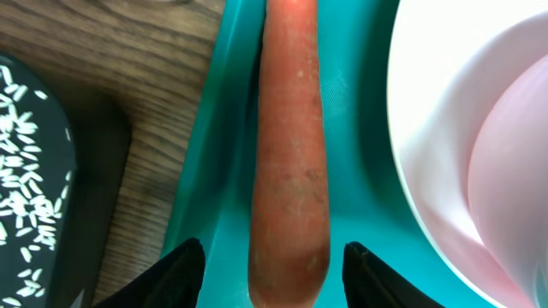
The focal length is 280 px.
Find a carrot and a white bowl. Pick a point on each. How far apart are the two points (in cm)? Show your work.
Carrot: pixel (289, 215), depth ≈ 8.0 cm
White bowl: pixel (468, 43), depth ≈ 9.8 cm
Gap across the image ≈ 8.6 cm
Depth gap = 9.8 − 8.0 = 1.8 cm
Total distance = √(gap across the image² + depth gap²) = √(8.6² + 1.8²) = 8.8 cm
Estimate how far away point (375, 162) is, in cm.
11.1
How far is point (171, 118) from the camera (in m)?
0.11
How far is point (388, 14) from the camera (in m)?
0.10
